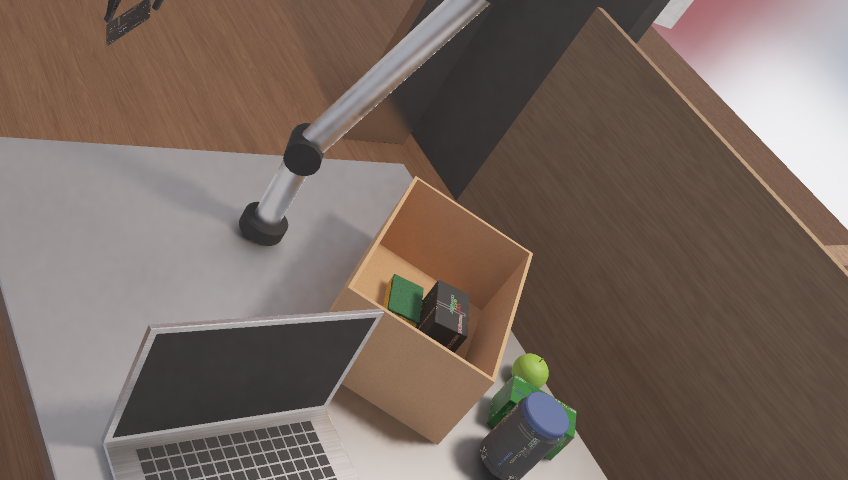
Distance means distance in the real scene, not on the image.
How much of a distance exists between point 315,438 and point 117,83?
5.909 feet

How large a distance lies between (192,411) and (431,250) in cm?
64.4

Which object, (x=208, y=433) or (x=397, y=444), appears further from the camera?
(x=397, y=444)

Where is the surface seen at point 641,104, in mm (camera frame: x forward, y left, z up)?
(1775, -446, 278)

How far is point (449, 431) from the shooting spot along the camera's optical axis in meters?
1.359

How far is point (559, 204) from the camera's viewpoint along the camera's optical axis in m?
1.935

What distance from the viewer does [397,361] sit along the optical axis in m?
1.315

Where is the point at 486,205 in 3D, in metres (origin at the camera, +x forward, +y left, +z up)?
(2.102, -0.152, 0.084)

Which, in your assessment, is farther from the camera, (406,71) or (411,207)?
(411,207)

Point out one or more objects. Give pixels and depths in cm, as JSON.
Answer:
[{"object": "sponge", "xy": [404, 299], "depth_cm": 154.4}, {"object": "card", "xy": [128, 21], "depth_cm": 130.2}]

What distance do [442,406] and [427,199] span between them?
1.384ft

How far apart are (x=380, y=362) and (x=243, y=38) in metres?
2.229

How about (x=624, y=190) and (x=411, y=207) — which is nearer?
(x=411, y=207)

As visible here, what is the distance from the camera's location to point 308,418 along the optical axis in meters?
1.269

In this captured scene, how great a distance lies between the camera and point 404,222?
1.634 metres

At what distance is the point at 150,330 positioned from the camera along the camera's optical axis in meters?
0.974

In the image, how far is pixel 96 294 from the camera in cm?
124.6

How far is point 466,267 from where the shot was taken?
164.9 centimetres
